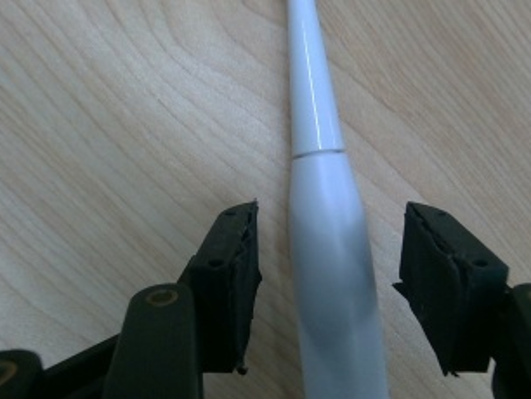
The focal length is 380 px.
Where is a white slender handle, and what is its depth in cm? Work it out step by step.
Position in the image: (327, 252)
Edges: (290, 213), (361, 205)
Apparent span = √((361 - 290)² + (213 - 205)²) = 71 px
Real span ≈ 1.8 cm
Distance = focal length × real span / apparent span = 380 × 1.8 / 71 = 9.6 cm
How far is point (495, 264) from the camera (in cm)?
6.9
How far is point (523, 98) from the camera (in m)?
0.135
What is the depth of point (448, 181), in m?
0.132
